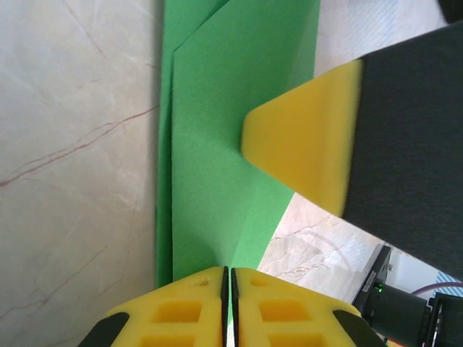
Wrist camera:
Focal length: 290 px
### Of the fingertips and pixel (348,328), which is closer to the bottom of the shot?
Pixel (348,328)

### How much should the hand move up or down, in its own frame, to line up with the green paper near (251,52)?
6.7 centimetres up

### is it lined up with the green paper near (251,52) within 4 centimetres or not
No

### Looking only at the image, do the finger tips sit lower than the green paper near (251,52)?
Yes

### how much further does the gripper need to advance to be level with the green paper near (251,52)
3.6 centimetres

